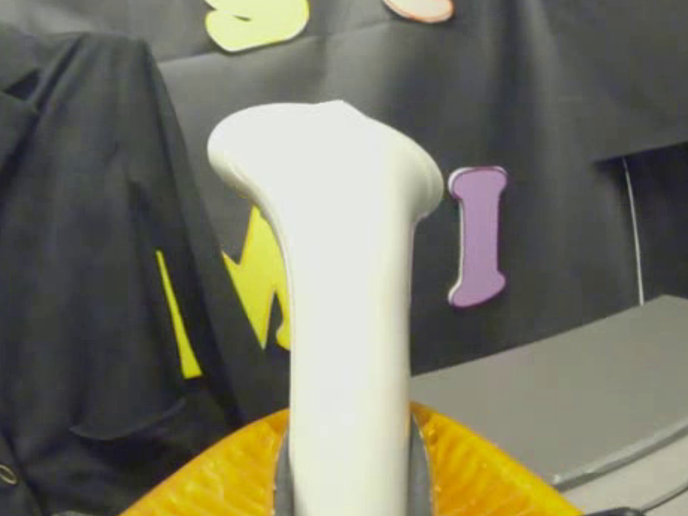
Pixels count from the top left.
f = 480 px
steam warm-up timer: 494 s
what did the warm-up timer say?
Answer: 494 s
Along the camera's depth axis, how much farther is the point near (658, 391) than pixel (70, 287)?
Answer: Roughly 63 millimeters
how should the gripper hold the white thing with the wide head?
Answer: Grip it firmly on the long straight part and keep the wide head from knocking into anything.
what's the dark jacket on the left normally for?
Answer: wearing as smart clothing
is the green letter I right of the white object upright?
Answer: It's roughly upright, but that letter I is purple, not green.
